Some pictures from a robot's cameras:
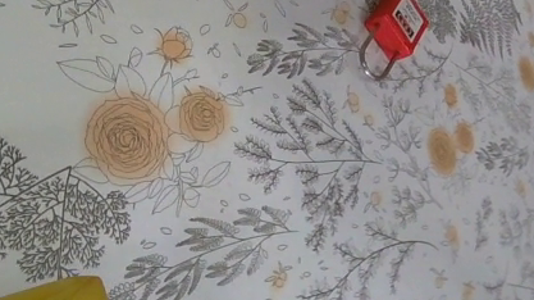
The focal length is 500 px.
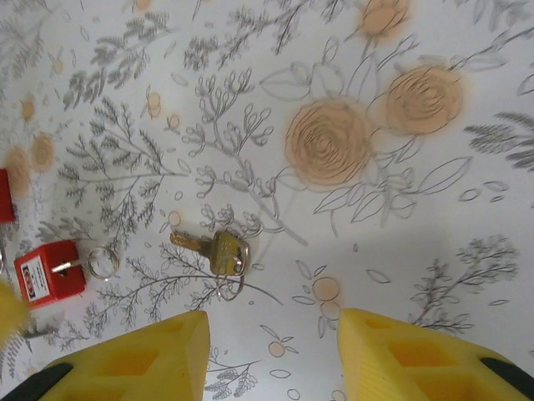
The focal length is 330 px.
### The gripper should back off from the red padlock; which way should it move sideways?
right

